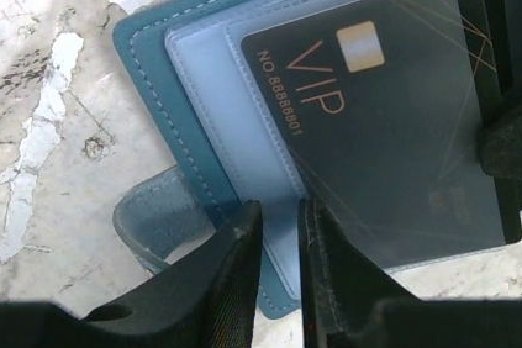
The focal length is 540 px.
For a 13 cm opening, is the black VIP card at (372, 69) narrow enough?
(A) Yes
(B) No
(A) Yes
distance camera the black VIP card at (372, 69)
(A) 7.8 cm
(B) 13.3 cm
(B) 13.3 cm
